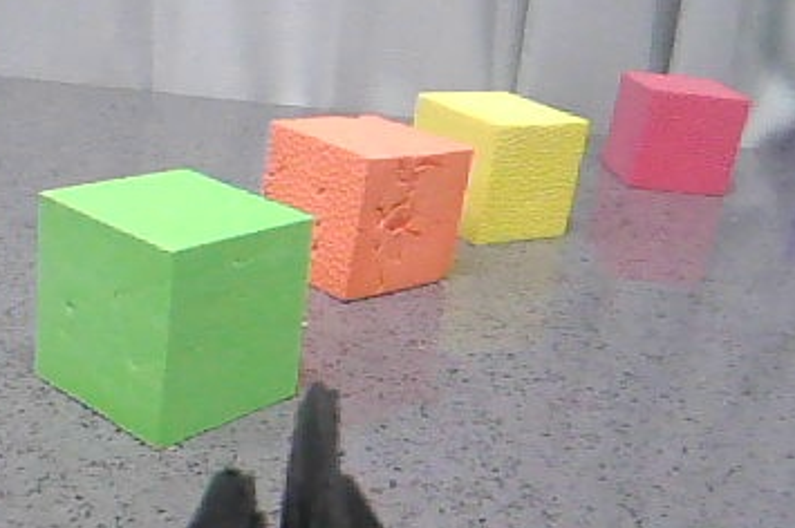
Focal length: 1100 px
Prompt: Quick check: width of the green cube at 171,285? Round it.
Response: Just about 8 centimeters.

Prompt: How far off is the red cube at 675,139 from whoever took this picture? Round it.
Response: Maybe 65 centimeters.

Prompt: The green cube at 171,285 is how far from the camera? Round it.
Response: Roughly 30 centimeters from the viewpoint.

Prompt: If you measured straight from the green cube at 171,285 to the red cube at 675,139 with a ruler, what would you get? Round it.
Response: I get 45 centimeters.

